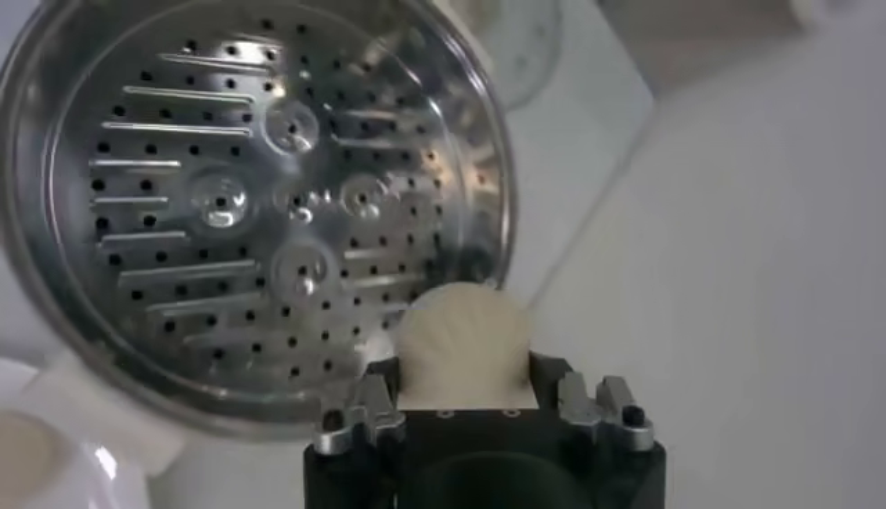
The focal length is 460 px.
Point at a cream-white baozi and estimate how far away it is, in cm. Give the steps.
Location: (464, 340)
Opposite edges: (395, 345), (529, 345)
Apparent span = 529 - 395 = 134 px
Actual span ~ 6.6 cm
Depth = focal length * actual span / apparent span = 460 * 6.6 / 134 = 22.7 cm
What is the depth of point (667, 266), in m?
0.521
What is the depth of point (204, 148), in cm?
30.1
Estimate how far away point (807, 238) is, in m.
0.426
